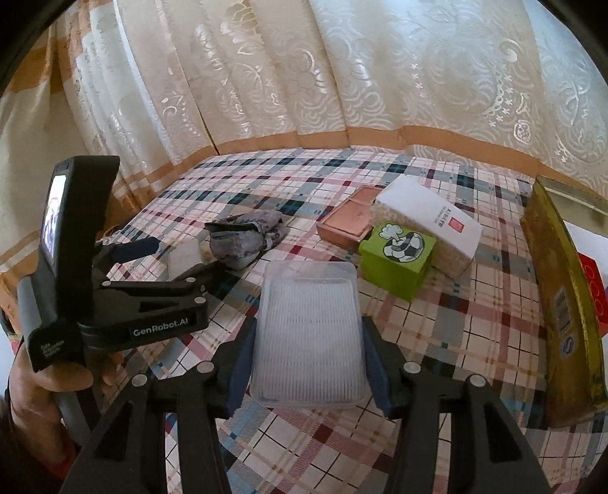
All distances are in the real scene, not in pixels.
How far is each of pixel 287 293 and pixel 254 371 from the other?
1.75 inches

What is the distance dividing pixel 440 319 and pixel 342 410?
0.079 m

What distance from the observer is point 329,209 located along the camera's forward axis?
0.222m

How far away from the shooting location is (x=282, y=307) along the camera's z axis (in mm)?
117

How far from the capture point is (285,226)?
0.706 feet

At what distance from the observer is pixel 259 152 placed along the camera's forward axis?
0.397 meters

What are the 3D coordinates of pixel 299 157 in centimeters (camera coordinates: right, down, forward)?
(-1.1, -16.1, 33.3)

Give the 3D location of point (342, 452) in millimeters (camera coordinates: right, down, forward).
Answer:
(18, 95, 87)

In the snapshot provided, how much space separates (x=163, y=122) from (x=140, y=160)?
0.189 metres

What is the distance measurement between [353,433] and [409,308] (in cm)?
8.2

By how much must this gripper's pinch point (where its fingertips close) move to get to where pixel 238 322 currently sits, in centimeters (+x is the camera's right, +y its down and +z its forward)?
(-4.9, 0.6, 2.8)

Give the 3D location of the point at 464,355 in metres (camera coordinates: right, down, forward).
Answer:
(0.091, 0.054, 0.104)

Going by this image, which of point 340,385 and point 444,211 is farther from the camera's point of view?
point 444,211

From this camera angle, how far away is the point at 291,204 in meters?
0.242

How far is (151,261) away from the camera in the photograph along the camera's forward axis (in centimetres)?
24.1

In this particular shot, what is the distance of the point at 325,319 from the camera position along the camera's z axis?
0.366ft

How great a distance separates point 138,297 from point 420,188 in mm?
198

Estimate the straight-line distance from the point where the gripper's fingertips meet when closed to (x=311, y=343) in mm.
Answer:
26

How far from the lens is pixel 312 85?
0.842ft

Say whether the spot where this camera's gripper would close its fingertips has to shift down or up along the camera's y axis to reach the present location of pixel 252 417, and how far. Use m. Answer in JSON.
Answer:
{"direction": "down", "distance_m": 0.052}

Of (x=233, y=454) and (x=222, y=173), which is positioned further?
(x=222, y=173)

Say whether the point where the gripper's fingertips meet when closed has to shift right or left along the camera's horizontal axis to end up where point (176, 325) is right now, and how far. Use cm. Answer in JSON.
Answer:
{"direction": "left", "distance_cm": 7.0}

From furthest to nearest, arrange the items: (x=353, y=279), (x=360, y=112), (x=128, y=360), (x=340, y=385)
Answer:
(x=360, y=112) > (x=128, y=360) > (x=353, y=279) > (x=340, y=385)

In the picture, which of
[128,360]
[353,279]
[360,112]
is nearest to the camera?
[353,279]

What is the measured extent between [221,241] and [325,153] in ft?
0.746

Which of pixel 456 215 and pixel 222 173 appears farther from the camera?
pixel 222 173

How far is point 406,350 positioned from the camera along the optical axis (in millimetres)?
117
